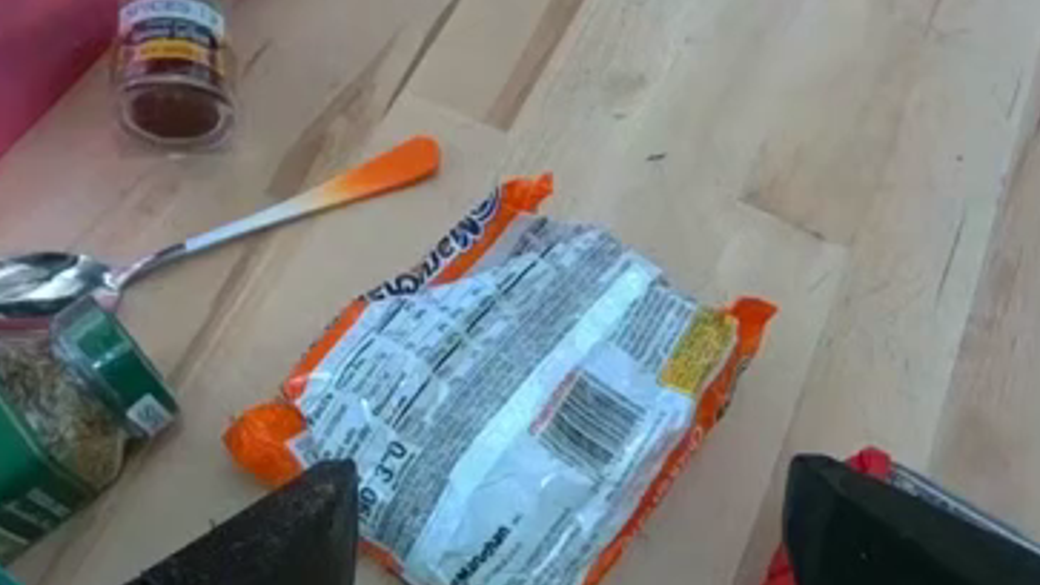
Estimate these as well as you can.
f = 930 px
The orange-and-white snack packet is approximately 102 mm in width.
